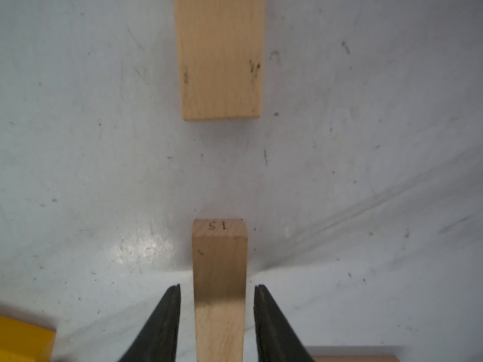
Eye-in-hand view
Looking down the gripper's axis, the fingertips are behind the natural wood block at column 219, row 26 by 2.0 cm.
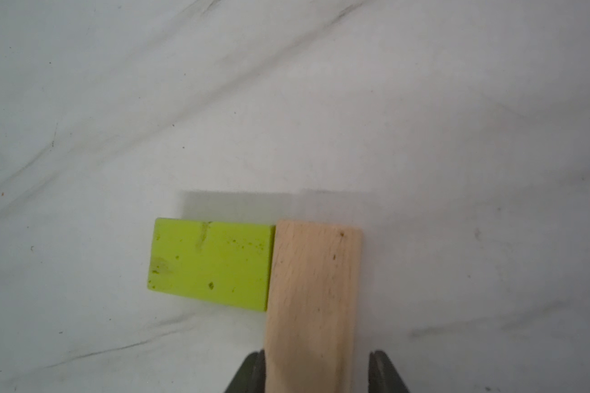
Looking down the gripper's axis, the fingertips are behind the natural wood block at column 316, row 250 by 1.5 cm.
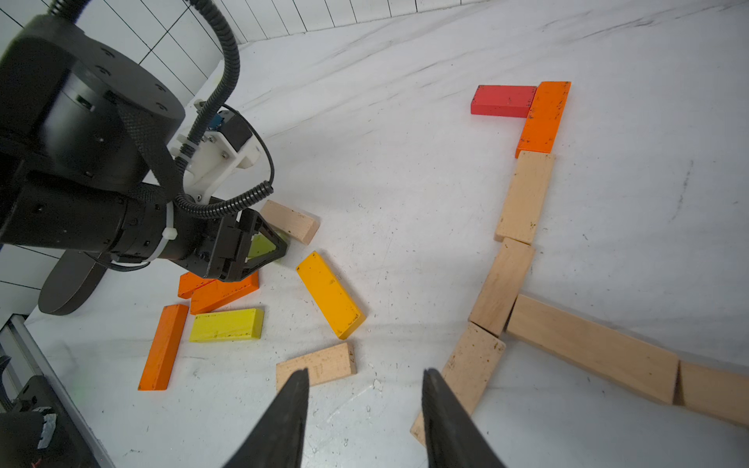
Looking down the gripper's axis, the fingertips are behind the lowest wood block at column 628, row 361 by 5.5 cm.
